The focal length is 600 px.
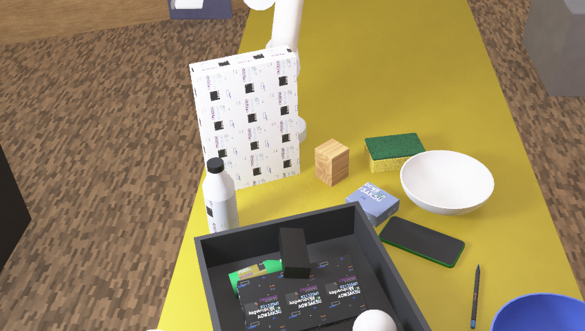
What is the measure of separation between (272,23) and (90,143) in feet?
4.244

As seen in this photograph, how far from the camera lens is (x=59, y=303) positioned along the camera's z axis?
2.024m

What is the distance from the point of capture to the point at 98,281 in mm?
2097

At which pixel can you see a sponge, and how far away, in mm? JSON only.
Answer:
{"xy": [391, 151], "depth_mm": 1253}

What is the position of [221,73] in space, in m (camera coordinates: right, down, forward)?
(-0.126, -0.163, 1.062)

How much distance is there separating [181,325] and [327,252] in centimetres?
28.8

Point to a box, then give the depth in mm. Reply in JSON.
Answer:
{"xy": [374, 203], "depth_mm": 1147}

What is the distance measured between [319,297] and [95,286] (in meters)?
1.365

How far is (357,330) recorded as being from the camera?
2.926ft

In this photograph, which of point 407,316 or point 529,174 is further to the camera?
point 529,174

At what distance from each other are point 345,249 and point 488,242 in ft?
0.855

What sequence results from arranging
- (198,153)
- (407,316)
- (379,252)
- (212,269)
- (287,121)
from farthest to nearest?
1. (198,153)
2. (287,121)
3. (212,269)
4. (379,252)
5. (407,316)

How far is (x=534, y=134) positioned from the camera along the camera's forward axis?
2688 mm

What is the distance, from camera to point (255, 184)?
4.074 ft

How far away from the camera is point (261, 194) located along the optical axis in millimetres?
1220

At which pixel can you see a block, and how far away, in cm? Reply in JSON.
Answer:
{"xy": [332, 162], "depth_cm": 119.0}

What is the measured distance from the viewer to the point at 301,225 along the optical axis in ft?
3.502

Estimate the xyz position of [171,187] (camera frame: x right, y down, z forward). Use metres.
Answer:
(-0.501, 0.090, 2.483)

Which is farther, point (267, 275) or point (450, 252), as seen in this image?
point (450, 252)

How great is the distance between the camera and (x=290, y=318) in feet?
3.028
